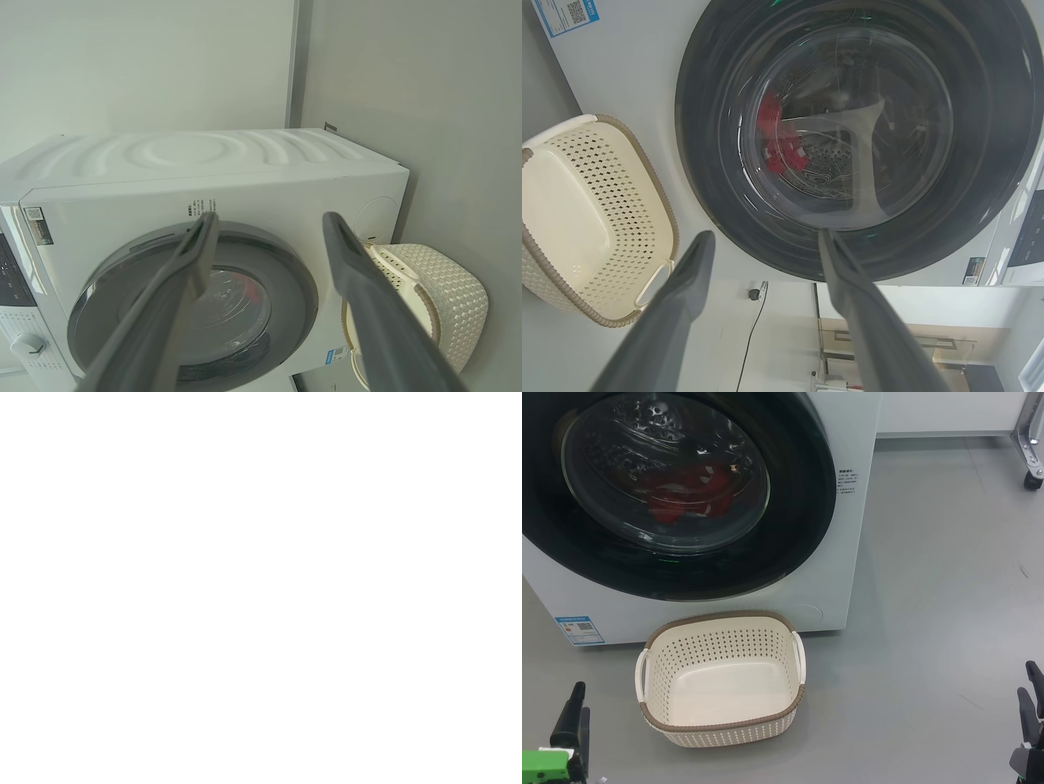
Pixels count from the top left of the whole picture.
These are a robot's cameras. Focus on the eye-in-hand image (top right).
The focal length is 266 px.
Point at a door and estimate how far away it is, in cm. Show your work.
Pixel: (985, 163)
Endpoints: (678, 140), (1036, 140)
Apparent size = 1036 - 678 = 358 px
Actual size ≈ 46.4 cm
Distance from the camera = focal length · actual size / apparent size = 266 · 46.4 / 358 = 34.5 cm
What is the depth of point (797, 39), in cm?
34.8
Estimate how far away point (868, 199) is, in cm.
44.8
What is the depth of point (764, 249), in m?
0.468
